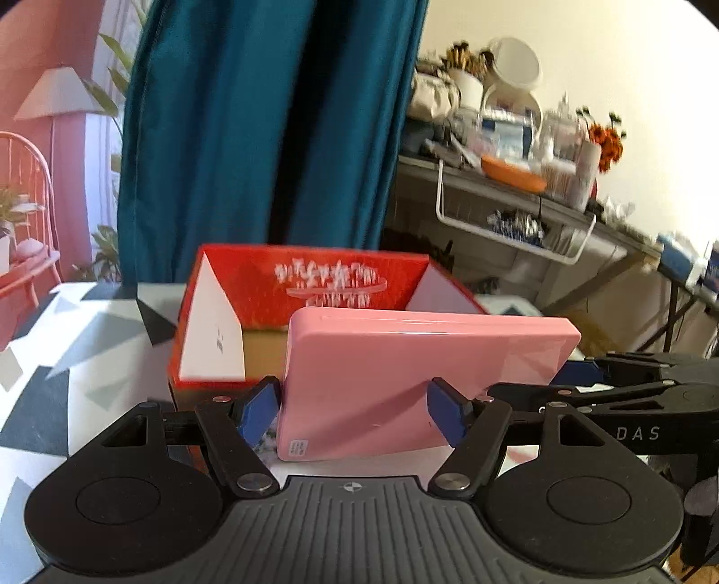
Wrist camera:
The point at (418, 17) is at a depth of 17.7 in.
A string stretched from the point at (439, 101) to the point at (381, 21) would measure 10.5 in.
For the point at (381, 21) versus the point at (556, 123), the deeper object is the point at (556, 123).
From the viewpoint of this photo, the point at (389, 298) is 18.5 in away.
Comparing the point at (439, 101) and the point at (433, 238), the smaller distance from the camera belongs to the point at (439, 101).
